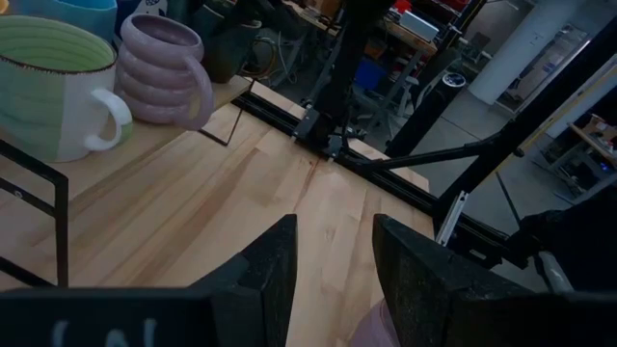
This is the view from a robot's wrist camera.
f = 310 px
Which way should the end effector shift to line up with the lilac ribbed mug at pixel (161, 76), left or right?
left
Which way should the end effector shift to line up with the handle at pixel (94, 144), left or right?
left
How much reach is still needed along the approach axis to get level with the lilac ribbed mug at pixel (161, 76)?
0.251 metres
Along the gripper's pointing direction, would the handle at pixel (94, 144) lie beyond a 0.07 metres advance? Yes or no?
yes
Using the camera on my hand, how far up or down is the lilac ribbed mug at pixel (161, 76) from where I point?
0.043 metres up
